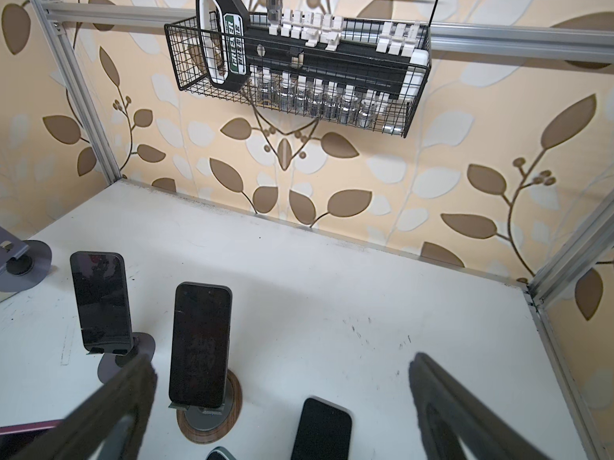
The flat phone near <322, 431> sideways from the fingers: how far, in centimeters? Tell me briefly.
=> Measured left/right from the fingertips, the flat phone near <322, 431> sits 5.8 centimeters to the right.
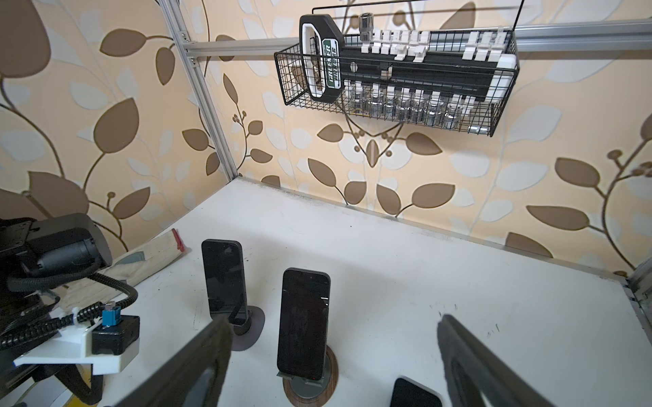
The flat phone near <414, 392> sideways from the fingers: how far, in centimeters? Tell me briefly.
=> Measured left/right from the fingertips, the flat phone near <414, 392> sits 12.6 centimeters to the right.
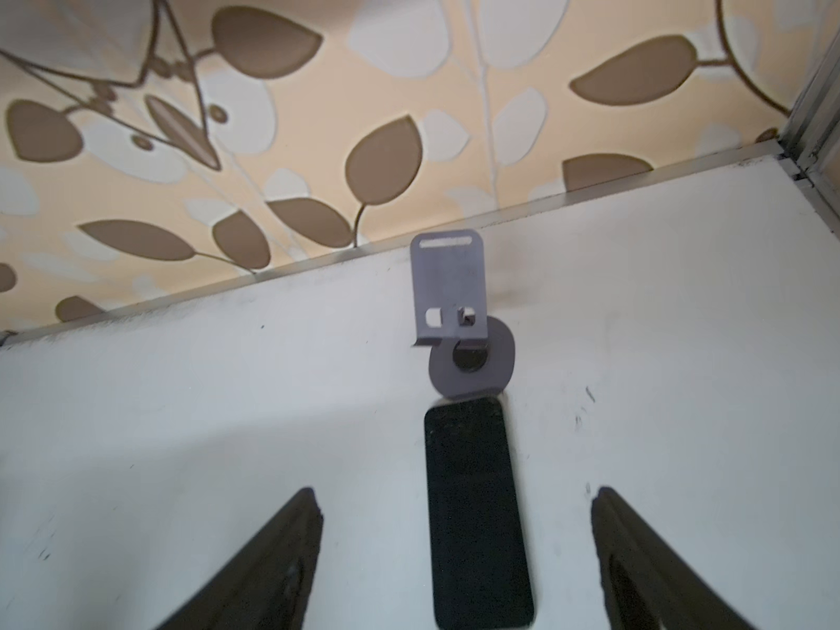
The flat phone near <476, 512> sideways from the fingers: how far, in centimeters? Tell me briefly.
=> Measured left/right from the fingertips, the flat phone near <476, 512> sits 1.8 centimeters to the right.
